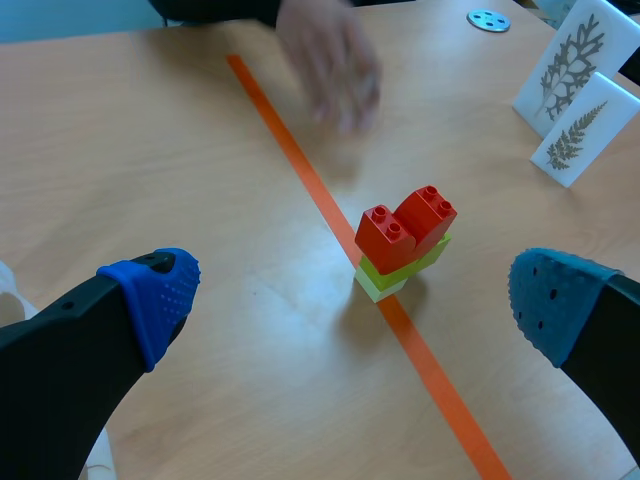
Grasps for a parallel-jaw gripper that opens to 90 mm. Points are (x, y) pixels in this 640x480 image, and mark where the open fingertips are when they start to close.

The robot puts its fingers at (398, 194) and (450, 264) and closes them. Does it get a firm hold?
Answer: Yes

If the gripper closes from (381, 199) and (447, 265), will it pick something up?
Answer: Yes

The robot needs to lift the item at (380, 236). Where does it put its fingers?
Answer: [[345, 225], [455, 241]]

